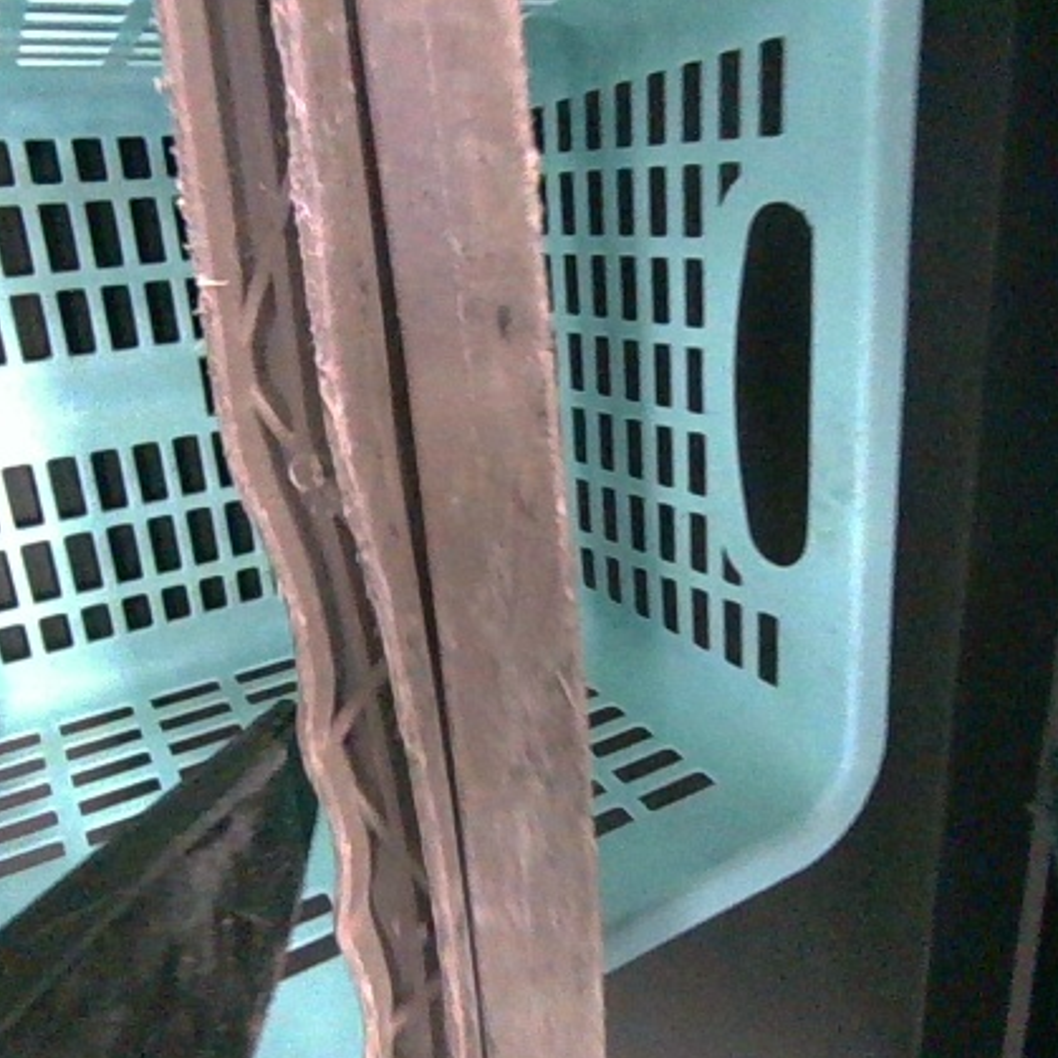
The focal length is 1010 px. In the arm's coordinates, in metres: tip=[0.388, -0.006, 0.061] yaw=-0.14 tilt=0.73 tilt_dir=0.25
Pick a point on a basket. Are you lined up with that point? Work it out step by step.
Basket: pixel (11, 513)
Where the gripper would land, going straight down: (18, 387)
Offset right in the image ≈ -0.006 m
Offset up in the image ≈ -0.040 m
Image right, in the arm's axes = (cos(yaw), sin(yaw)) = (cos(-0.14), sin(-0.14)) = (0.990, -0.140)
Image up, in the arm's axes = (-sin(yaw), cos(yaw)) = (0.140, 0.990)
Move = offset right × image right + offset up × image up = -0.006 × (0.990, -0.140) + (-0.040) × (0.140, 0.990) = (-0.012, -0.039) m
New position = tip + move = (0.388, -0.006) + (-0.012, -0.039) = (0.376, -0.045) m
Distance to move = √((-0.012)² + (-0.039)²) = 0.041 m
Lined up (within 0.02 m)? 0.041 ≥ 0.02, so no
